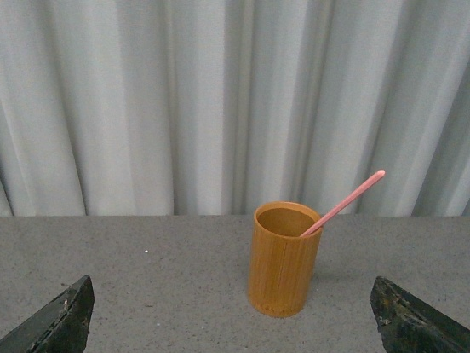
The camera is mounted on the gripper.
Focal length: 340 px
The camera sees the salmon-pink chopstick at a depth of 32.5 centimetres.
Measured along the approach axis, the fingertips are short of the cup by 23.2 centimetres.
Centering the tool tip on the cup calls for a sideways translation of 8.6 centimetres to the right.
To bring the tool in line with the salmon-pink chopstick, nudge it right.
